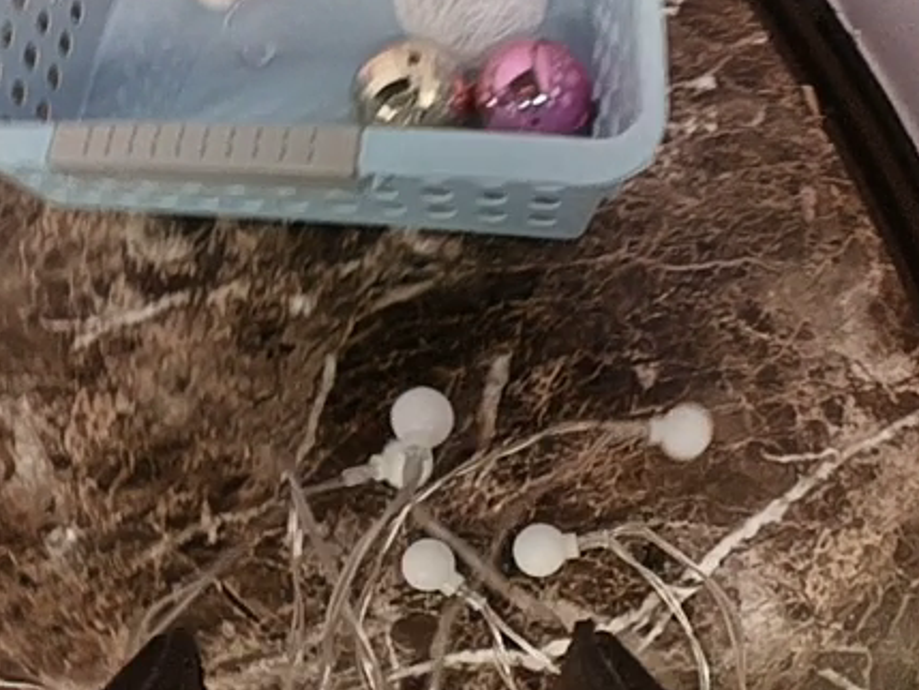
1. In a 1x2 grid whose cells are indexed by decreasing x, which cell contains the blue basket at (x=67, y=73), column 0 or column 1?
column 1
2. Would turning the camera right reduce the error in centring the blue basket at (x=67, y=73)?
no
